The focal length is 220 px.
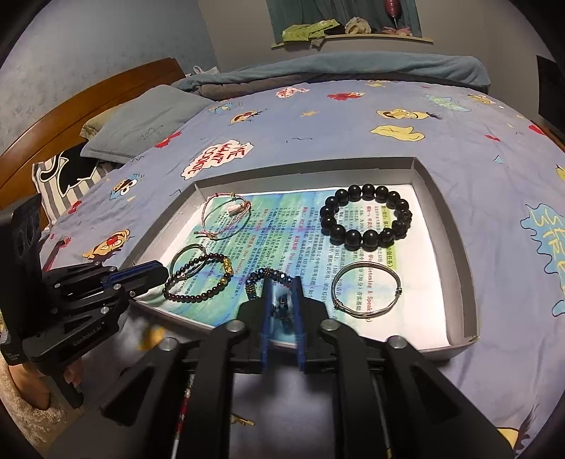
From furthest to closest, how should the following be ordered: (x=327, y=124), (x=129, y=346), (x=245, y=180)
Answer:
(x=327, y=124)
(x=245, y=180)
(x=129, y=346)

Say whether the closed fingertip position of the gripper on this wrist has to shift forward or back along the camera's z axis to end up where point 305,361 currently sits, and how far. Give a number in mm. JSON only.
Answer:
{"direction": "back", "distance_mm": 68}

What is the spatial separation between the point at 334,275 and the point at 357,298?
27 mm

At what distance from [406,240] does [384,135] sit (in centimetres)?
24.7

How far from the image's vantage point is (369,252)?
16.4cm

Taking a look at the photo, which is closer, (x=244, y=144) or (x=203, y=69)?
(x=244, y=144)

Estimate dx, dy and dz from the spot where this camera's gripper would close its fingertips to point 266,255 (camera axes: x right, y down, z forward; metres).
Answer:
(-0.013, -0.015, 0.066)

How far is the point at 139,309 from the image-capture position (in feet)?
0.597

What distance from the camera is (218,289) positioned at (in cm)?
17.9

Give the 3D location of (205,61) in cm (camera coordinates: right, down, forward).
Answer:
(-76.7, -175.3, 164.3)

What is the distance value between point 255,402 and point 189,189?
0.895ft

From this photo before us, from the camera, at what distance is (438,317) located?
0.106 m

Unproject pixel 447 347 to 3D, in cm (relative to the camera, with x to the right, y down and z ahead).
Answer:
(8.9, 6.2, 7.6)

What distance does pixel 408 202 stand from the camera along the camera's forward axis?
188 mm

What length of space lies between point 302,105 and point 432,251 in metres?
0.612

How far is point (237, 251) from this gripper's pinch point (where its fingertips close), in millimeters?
91

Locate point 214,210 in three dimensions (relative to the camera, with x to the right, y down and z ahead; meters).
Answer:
(-0.085, -0.027, 0.277)

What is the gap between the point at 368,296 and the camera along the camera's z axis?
13.7 cm

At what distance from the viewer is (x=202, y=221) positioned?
0.880 ft

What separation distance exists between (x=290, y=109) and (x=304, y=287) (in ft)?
1.928

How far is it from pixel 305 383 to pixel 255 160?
13.28 inches

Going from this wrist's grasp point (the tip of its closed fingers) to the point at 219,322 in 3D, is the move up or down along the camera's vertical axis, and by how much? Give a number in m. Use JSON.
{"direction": "down", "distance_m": 0.033}

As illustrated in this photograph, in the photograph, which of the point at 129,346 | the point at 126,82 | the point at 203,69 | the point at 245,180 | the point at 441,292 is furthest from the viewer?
the point at 203,69

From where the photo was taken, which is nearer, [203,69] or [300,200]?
[300,200]

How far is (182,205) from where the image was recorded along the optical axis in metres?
0.278

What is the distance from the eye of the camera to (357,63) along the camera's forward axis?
77.9 centimetres

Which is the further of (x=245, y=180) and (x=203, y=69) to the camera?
(x=203, y=69)
